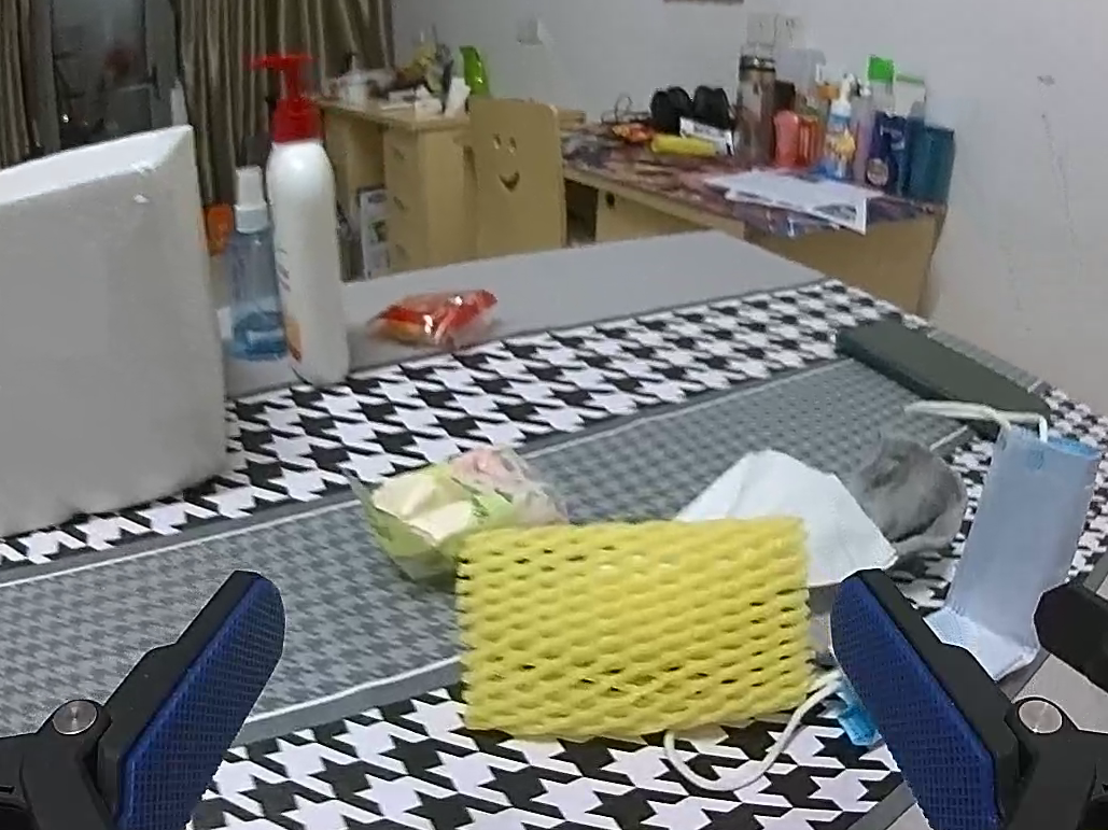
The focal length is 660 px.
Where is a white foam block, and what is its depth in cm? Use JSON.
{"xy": [32, 319], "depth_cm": 21.4}
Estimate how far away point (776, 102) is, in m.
1.206
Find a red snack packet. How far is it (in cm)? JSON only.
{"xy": [433, 319], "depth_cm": 43.7}
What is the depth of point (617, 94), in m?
1.831
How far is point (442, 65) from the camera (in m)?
2.697
